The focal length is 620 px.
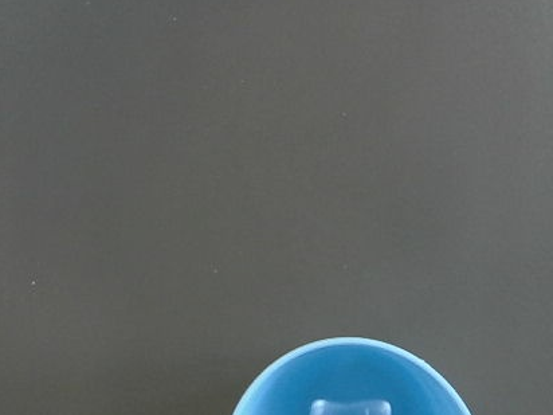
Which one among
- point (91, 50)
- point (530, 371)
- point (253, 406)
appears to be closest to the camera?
point (253, 406)

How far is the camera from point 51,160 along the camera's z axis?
11.54 inches

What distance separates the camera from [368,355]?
0.695 feet

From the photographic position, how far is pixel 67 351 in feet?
0.918

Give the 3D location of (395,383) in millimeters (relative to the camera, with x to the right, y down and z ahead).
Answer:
(41, 61, 217)

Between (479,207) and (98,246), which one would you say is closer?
(479,207)

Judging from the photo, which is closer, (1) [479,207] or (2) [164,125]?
(1) [479,207]

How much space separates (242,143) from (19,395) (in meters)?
0.148

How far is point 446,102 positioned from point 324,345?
0.129 meters

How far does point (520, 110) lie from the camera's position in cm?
26.7

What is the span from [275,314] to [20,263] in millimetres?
120

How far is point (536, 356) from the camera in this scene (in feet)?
0.831

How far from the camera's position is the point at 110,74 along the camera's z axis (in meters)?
0.295

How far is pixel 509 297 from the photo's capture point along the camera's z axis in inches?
10.14

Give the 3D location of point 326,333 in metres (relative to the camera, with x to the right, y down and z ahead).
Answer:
(0.021, 0.054, 0.265)

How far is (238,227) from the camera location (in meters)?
0.277

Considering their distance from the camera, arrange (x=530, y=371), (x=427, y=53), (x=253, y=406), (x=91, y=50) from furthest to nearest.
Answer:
(x=91, y=50) → (x=427, y=53) → (x=530, y=371) → (x=253, y=406)

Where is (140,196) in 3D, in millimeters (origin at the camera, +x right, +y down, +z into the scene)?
(-62, -5, 285)

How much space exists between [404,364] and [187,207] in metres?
0.123

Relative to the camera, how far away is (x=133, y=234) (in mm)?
283

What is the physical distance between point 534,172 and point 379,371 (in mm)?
114

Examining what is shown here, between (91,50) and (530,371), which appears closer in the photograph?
(530,371)
